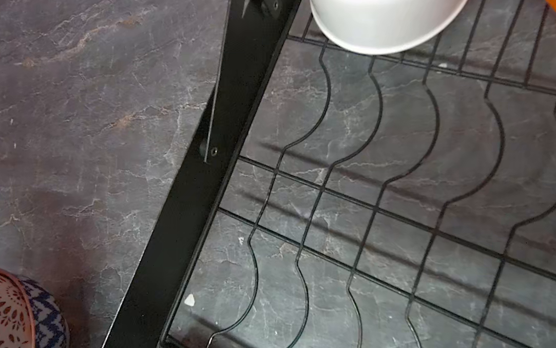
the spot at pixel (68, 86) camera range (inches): 14.5
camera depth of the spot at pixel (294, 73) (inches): 10.8
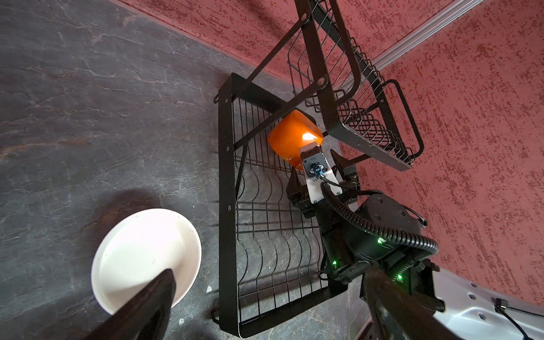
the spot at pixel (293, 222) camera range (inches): 18.2
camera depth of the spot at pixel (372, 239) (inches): 8.8
